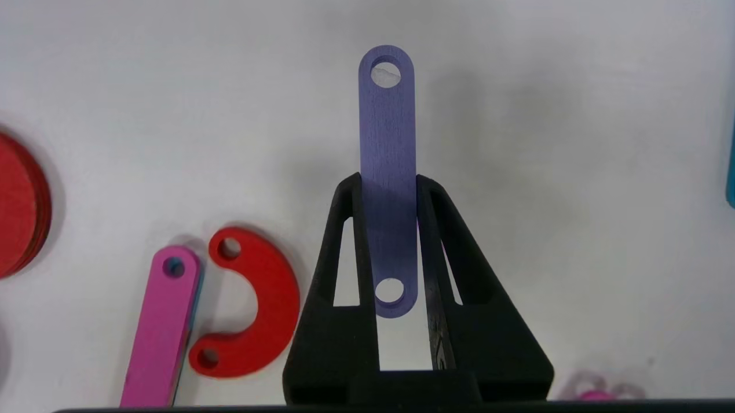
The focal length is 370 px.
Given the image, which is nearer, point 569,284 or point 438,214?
point 438,214

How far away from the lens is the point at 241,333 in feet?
0.55

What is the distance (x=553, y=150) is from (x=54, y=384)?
25.5 cm

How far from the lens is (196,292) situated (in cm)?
16.6

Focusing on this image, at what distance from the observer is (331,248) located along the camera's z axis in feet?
0.32

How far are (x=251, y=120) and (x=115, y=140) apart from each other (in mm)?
62

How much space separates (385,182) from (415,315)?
0.262ft

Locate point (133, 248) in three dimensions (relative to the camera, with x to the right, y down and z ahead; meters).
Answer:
(-0.107, 0.019, 0.169)

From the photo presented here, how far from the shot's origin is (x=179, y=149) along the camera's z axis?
16.7 centimetres

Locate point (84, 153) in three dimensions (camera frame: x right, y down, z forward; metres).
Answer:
(-0.128, -0.024, 0.166)

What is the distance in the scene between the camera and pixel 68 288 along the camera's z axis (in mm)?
169

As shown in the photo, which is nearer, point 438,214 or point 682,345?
point 438,214

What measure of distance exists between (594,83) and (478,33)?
5.8cm

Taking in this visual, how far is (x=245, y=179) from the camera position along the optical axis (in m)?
0.17

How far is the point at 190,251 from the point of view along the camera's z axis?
0.16 meters

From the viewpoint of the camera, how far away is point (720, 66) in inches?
6.71

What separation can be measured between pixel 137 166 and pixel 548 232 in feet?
0.62

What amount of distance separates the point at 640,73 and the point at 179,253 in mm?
221

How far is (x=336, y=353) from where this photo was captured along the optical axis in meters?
0.07

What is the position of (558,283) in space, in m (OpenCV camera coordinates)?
(0.088, 0.036, 0.174)
